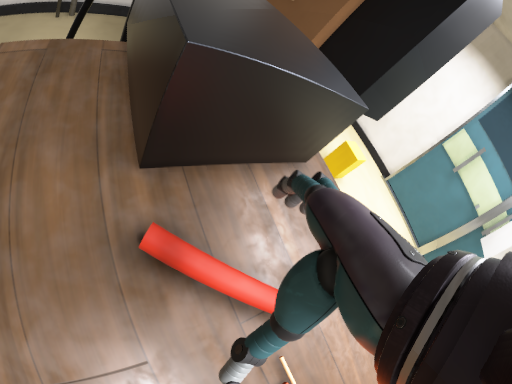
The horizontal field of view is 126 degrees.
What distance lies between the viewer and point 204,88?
224 millimetres

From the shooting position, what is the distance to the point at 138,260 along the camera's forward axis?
24.4 centimetres

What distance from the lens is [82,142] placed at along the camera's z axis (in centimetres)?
26.5

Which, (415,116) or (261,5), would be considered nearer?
(261,5)

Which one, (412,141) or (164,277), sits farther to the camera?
(412,141)

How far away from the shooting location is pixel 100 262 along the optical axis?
21.6 centimetres

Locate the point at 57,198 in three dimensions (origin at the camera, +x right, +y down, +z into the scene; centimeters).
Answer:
(-24.4, 0.8, 21.4)

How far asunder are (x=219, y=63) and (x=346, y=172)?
2.19m

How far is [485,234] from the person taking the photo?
196.6cm

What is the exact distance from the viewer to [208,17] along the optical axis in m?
0.22

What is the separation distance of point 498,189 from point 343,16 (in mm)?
2826

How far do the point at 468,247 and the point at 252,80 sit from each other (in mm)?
3560

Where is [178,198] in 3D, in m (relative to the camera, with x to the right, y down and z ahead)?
(-0.109, 0.009, 0.317)

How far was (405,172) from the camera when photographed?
9.356 feet

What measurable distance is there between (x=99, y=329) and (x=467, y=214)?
3.57m

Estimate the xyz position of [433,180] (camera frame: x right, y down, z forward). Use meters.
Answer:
(2.416, -0.157, 2.539)

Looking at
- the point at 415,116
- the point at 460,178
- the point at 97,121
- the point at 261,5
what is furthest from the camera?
the point at 415,116

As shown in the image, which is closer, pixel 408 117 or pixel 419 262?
pixel 419 262

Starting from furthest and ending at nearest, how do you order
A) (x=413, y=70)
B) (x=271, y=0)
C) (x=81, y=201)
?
(x=271, y=0), (x=413, y=70), (x=81, y=201)

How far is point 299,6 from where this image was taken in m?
1.25

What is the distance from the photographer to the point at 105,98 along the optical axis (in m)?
0.32

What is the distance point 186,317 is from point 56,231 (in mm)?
186

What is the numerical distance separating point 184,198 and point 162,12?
0.850 ft
